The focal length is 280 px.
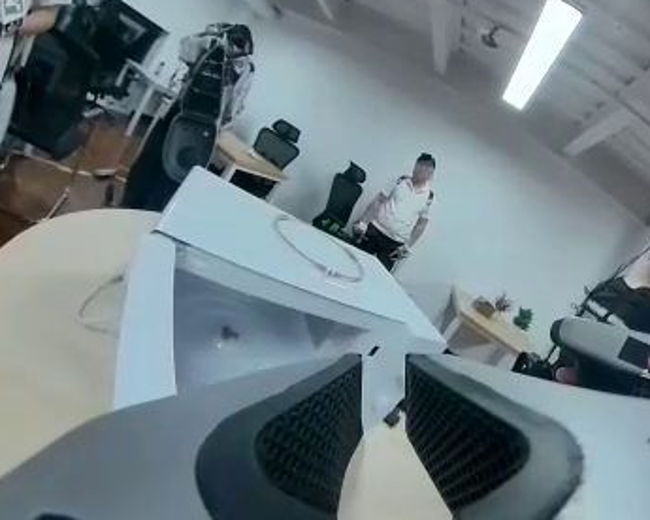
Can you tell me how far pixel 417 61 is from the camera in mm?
2658

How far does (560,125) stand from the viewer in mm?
2160

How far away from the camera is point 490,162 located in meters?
2.539

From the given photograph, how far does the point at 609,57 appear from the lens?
42.81 inches

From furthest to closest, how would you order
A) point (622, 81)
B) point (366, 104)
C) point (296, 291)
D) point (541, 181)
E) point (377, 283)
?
point (366, 104) → point (541, 181) → point (622, 81) → point (377, 283) → point (296, 291)

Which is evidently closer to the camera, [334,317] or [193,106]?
[334,317]

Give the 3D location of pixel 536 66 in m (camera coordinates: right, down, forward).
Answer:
(1.261, -1.182, 1.190)

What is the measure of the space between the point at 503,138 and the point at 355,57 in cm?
203.8

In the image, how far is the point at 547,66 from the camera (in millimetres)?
1115

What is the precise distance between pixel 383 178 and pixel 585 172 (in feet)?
7.458

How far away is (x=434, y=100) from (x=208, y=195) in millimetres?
3109

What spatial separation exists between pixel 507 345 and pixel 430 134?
2251 millimetres

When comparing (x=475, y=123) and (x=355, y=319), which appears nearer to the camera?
(x=355, y=319)

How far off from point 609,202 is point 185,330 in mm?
3683

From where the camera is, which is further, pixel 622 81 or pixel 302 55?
pixel 302 55

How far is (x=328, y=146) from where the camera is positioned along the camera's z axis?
3.190 m

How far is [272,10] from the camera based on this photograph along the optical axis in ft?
10.660

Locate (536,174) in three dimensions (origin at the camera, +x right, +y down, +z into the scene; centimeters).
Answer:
(219.1, -86.6, 236.8)

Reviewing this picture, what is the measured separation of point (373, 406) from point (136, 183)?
2.022m

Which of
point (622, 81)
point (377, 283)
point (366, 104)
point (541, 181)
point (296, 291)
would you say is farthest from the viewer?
point (366, 104)

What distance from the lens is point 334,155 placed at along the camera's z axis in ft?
10.430

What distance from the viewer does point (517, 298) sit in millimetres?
2611

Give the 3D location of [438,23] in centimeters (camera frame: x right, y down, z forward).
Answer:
(91.3, -208.0, 184.9)
